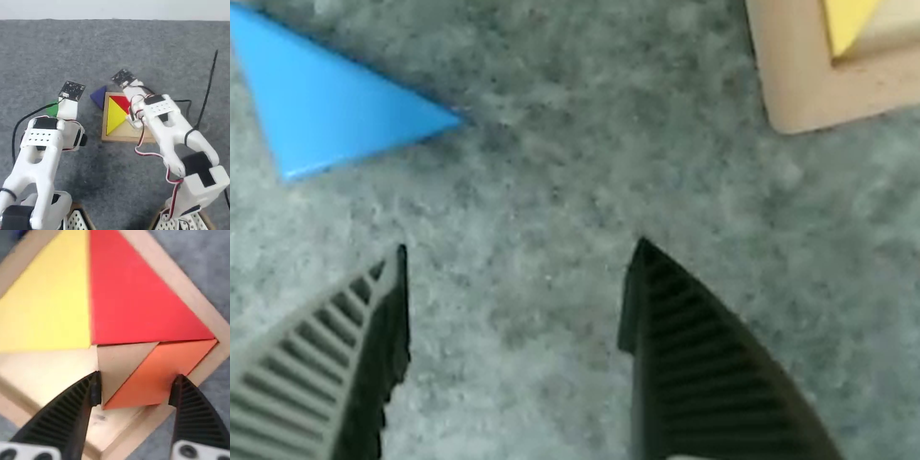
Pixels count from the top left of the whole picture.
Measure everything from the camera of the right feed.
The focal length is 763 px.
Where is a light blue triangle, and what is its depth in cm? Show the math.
Position in the image: (321, 98)
Opposite edges: (282, 176), (342, 56)
Size in the image = sqrt((342 - 282)^2 + (176 - 56)^2) = 134 px
Real size: about 2.4 cm
Depth = focal length * real size / size in the image = 763 * 2.4 / 134 = 13.7 cm
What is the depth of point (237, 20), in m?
0.131
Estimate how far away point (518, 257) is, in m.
0.146
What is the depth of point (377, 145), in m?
0.136
